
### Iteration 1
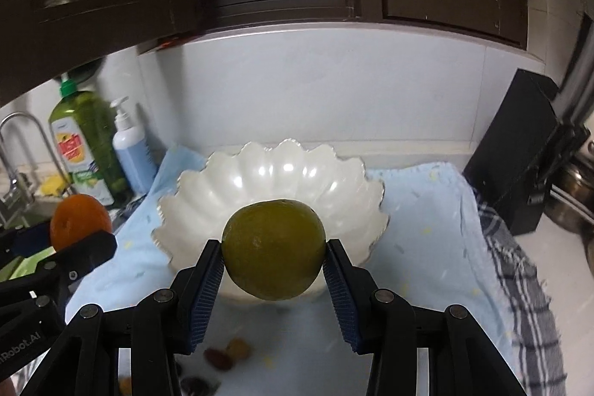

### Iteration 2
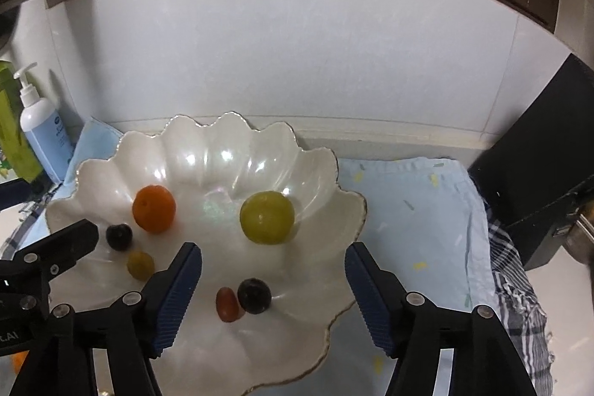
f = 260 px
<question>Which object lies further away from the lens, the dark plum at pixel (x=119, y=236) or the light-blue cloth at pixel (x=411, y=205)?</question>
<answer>the light-blue cloth</answer>
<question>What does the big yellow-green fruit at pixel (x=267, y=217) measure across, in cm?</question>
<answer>4.7 centimetres</answer>
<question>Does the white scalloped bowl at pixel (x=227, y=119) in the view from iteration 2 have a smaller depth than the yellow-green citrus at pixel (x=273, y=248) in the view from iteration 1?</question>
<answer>no</answer>
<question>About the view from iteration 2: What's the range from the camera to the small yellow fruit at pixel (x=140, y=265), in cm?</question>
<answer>19.7 centimetres</answer>
